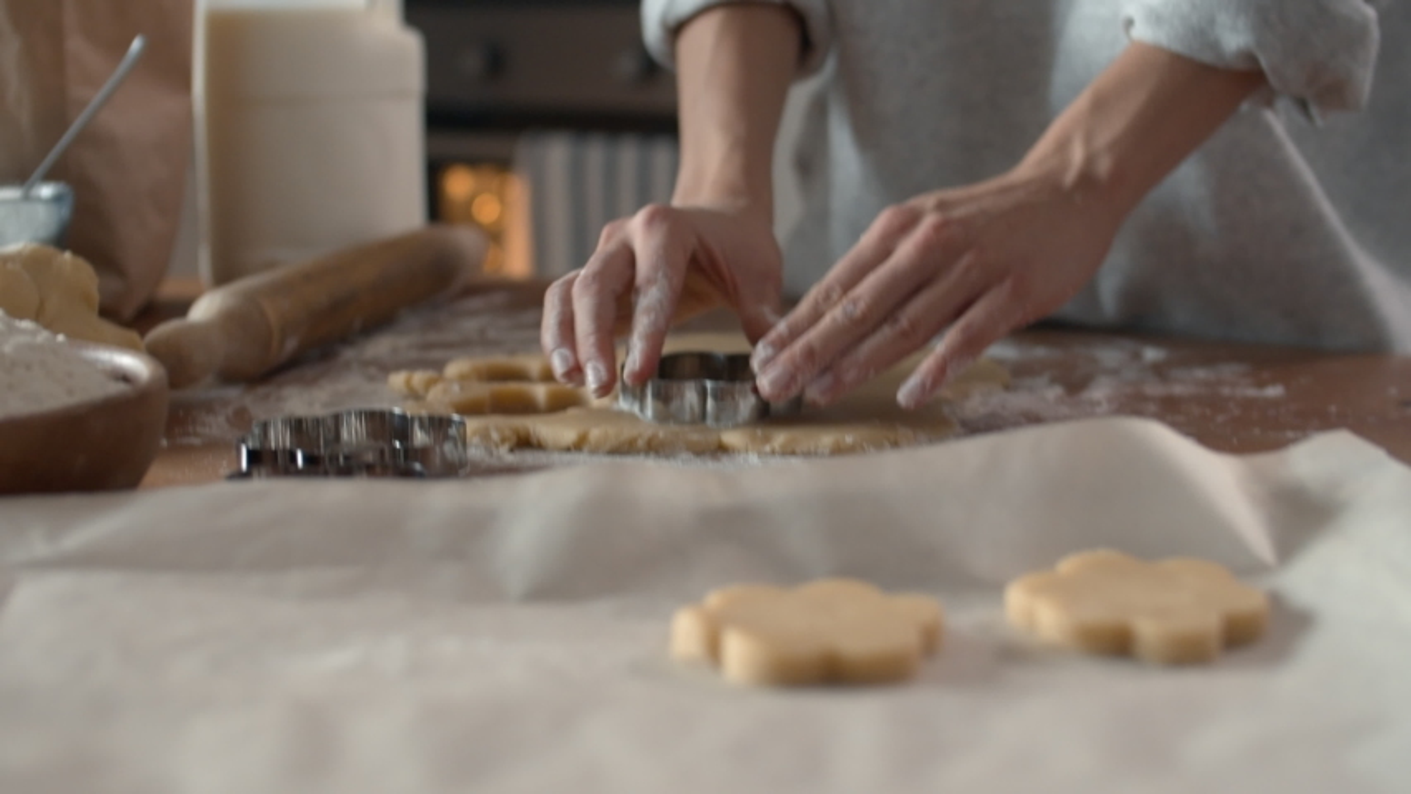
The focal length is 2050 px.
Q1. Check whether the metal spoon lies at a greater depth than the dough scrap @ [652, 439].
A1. Yes.

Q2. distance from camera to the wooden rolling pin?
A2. The camera is 112.7 centimetres from the wooden rolling pin.

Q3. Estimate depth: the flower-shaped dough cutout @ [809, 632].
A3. Maybe 69.7 centimetres.

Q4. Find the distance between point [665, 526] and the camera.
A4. Approximately 76.1 centimetres.

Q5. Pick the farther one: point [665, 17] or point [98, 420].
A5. Point [665, 17] lies farther out.

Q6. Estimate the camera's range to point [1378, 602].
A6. 72.3 centimetres from the camera.

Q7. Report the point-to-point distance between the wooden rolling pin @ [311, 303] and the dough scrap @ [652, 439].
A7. My estimate is 29.1 centimetres.

